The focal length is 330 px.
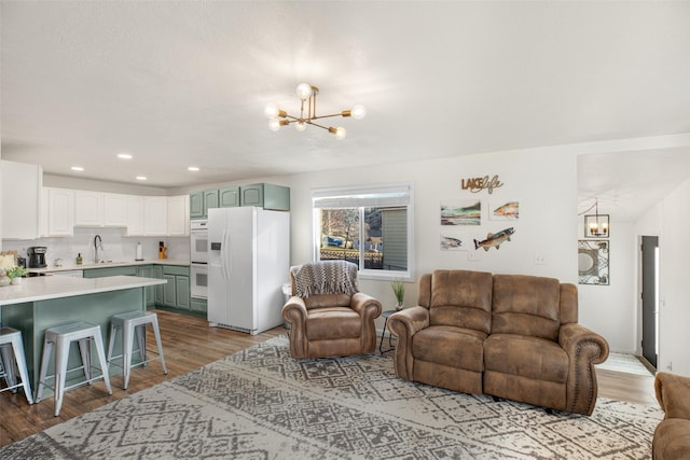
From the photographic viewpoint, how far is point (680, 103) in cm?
235

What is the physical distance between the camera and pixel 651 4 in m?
1.35

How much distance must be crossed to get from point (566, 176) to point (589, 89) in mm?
1589

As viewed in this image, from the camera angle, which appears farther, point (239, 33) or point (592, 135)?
point (592, 135)

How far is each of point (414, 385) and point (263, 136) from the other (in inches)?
109

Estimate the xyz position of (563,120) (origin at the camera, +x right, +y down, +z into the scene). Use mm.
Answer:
(1826, -920, 2723)

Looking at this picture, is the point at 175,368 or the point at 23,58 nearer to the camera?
the point at 23,58

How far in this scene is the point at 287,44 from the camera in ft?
5.37

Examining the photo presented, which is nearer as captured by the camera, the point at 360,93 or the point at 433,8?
the point at 433,8

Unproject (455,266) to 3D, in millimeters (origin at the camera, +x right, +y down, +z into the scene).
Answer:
(1371, 455, 4039)

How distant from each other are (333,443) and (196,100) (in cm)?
256

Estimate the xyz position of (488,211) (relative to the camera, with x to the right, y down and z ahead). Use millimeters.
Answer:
(1709, -218, 3865)

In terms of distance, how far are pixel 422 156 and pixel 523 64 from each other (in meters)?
2.23

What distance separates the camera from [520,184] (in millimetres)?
3713

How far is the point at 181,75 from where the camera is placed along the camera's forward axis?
1.97 meters

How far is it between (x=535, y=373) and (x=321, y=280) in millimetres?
2417

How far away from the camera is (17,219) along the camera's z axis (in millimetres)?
3621

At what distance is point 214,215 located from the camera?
4.93 m

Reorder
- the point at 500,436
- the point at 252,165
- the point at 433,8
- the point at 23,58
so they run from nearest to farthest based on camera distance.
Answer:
1. the point at 433,8
2. the point at 23,58
3. the point at 500,436
4. the point at 252,165

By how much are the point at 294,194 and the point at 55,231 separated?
3695mm

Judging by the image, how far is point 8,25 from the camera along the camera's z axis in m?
1.48

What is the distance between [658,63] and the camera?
1.80 metres

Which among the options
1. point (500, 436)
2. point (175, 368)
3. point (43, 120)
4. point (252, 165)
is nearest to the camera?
point (500, 436)
